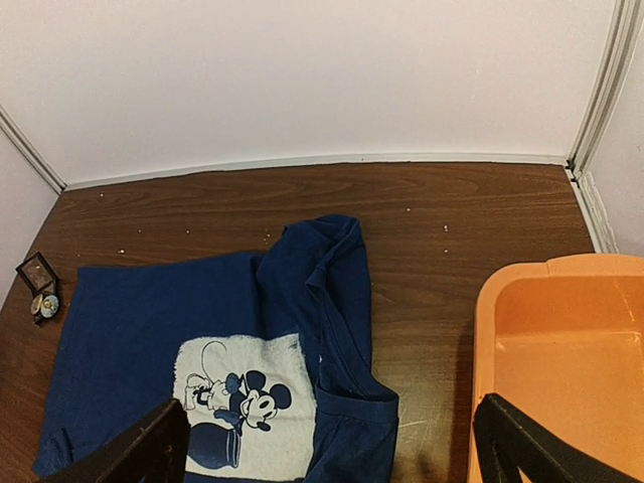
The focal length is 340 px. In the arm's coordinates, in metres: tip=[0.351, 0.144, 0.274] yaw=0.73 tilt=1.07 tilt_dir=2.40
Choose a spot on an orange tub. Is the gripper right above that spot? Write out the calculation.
Orange tub: pixel (564, 343)
Going straight down, the gripper lands at: (379, 447)
Gap right in the picture ≈ 0.219 m
Gap up in the picture ≈ 0.079 m
Picture right, in the arm's axes = (cos(yaw), sin(yaw)) = (cos(0.73), sin(0.73)) = (0.745, 0.667)
Picture up, in the arm's axes = (-sin(yaw), cos(yaw)) = (-0.667, 0.745)
Move = gap right × picture right + gap up × picture up = 0.219 × (0.745, 0.667) + 0.079 × (-0.667, 0.745) = (0.110, 0.205) m
Goal = tip + move = (0.351, 0.144) + (0.110, 0.205) = (0.461, 0.349) m
Length of the move = √(0.110² + 0.205²) = 0.233 m
Lined up (within 0.02 m)? 0.233 ≥ 0.02, so no
